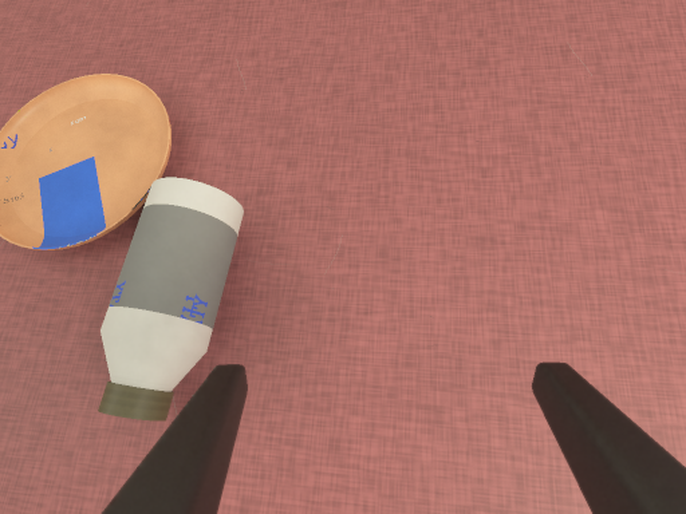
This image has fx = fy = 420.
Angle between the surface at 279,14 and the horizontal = 0 deg
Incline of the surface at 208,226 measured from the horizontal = 51 deg
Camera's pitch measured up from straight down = 22 deg
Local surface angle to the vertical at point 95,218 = 90 deg
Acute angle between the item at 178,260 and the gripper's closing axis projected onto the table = 80 deg
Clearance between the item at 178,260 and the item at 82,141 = 1.9 cm
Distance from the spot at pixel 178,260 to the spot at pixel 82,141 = 15.9 cm
